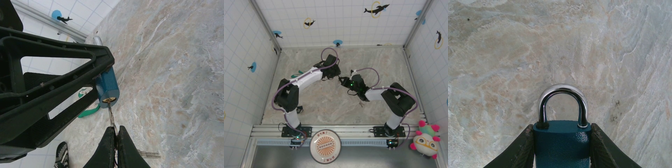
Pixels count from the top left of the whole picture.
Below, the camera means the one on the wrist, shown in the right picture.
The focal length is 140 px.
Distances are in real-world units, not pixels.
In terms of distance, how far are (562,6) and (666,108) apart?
0.375m

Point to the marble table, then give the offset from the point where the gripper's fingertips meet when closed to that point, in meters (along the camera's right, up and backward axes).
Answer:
[500,52], offset (-0.079, 0.075, -0.086)

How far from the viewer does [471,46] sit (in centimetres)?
16.6

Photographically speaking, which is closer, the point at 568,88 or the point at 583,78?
the point at 568,88

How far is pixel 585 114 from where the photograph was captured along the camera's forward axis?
0.284 ft

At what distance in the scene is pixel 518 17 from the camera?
0.190 meters

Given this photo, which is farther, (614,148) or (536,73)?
(536,73)

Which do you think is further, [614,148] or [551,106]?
[551,106]

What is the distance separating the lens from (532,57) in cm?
20.0

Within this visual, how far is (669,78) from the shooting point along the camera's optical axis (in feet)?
1.230

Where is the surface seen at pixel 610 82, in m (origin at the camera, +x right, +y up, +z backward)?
(0.100, 0.004, -0.272)

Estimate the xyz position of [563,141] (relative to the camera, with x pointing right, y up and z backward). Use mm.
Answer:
(2, -34, -82)

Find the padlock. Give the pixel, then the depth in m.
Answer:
[561,145], 0.083 m

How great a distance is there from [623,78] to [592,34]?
0.117 meters

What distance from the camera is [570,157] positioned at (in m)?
0.086

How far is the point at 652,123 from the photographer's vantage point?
1.128 ft

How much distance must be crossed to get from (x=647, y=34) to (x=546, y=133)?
1.176ft

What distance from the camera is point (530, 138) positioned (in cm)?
8.0

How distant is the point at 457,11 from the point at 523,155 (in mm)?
182
